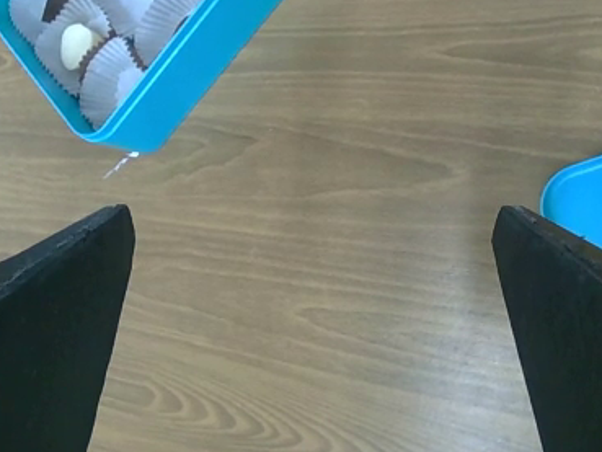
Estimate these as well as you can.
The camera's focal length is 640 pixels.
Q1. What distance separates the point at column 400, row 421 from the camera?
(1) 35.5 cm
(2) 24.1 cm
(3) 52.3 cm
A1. (1)

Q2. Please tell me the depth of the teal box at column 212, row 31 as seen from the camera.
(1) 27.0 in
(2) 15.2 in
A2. (2)

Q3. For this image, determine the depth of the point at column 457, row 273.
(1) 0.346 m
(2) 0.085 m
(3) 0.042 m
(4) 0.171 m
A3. (1)

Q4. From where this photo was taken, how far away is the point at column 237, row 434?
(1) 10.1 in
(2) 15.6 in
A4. (2)

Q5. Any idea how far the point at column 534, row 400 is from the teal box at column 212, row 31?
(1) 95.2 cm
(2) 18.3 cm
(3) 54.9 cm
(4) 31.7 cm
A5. (4)

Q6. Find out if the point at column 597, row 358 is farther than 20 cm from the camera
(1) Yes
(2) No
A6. (2)

